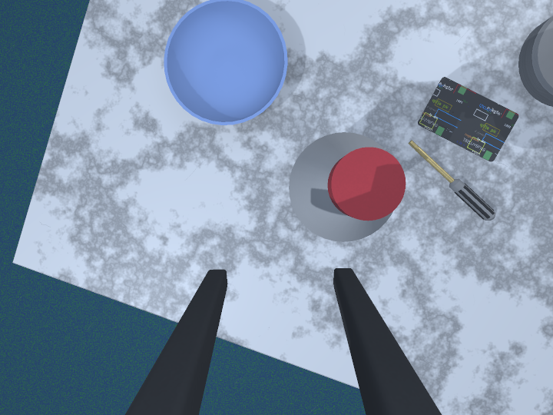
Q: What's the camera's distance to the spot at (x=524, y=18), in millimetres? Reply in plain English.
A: From where the picture was taken, the spot at (x=524, y=18) is about 300 mm away.
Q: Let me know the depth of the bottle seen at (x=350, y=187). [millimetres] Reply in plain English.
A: The distance from the camera to the bottle seen at (x=350, y=187) is 124 mm.
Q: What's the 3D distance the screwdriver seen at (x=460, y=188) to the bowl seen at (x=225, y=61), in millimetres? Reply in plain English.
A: The actual distance between the screwdriver seen at (x=460, y=188) and the bowl seen at (x=225, y=61) is close to 270 mm.
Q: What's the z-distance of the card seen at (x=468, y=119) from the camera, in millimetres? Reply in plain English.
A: Relative to the camera, the card seen at (x=468, y=119) sits at a depth of 306 mm.
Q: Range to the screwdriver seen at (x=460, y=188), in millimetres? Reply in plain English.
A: The depth of the screwdriver seen at (x=460, y=188) is 299 mm.
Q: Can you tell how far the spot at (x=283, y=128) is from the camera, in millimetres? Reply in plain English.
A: Relative to the camera, the spot at (x=283, y=128) sits at a depth of 317 mm.
